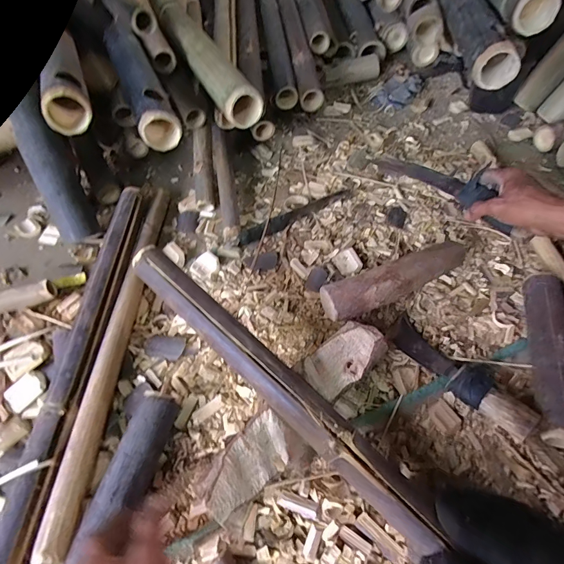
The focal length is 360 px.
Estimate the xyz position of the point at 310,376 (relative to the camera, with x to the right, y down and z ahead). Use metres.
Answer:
(0.039, 0.134, 0.511)

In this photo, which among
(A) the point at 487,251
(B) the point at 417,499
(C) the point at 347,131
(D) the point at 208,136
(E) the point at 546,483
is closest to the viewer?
(B) the point at 417,499

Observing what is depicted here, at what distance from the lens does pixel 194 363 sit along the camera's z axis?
597 millimetres

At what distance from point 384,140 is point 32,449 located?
88.4cm

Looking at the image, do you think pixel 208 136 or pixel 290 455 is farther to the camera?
pixel 208 136

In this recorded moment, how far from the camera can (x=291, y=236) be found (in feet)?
2.387

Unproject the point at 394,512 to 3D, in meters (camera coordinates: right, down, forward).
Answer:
(0.131, 0.268, 0.421)

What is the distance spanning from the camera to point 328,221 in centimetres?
73.9

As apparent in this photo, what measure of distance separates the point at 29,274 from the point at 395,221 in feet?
2.397

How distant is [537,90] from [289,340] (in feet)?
2.635

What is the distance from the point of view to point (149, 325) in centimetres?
64.4

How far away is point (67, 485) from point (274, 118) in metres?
0.857

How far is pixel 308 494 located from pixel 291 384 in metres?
0.153

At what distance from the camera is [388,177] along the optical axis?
2.556ft

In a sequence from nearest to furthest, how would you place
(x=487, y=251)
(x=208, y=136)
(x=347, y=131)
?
(x=487, y=251) → (x=208, y=136) → (x=347, y=131)

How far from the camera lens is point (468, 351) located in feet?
1.892

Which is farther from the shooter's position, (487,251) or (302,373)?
(487,251)

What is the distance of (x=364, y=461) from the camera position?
434 millimetres

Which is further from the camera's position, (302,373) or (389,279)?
(389,279)

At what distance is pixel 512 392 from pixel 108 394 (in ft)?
2.000

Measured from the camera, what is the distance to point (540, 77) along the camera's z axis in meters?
0.796

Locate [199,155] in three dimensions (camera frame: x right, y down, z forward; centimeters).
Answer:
(-17.6, -27.2, 77.9)

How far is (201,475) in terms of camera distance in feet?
1.542
